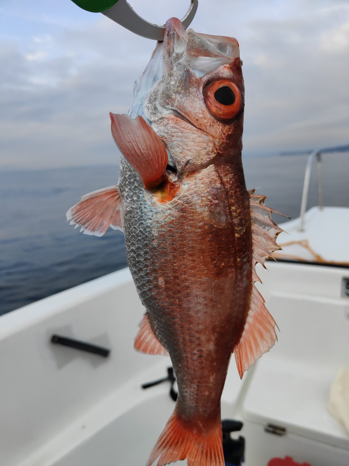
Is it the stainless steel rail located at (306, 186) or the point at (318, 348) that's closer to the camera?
I'd say the point at (318, 348).

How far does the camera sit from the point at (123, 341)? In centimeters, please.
103.3 cm, roughly.

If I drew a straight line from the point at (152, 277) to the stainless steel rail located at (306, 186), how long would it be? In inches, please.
Around 47.5 in, point to point.

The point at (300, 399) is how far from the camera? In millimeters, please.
The point at (300, 399) sits about 977 mm away.

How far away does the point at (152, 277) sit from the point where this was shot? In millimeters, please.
The point at (152, 277) sits about 388 mm away.

